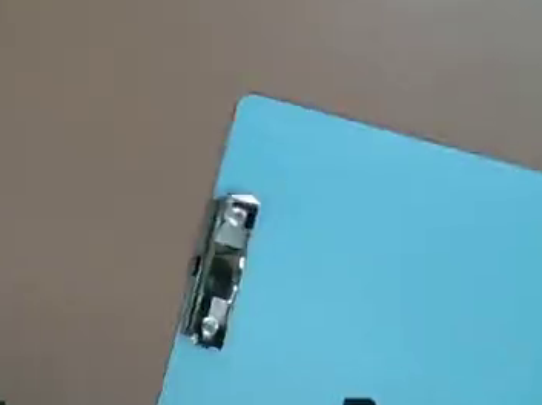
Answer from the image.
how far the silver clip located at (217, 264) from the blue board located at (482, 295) About 172 mm apart.
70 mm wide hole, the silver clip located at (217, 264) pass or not Yes
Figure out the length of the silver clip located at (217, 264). Looks like 98 mm.
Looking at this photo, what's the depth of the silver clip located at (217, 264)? About 371 mm from the camera.
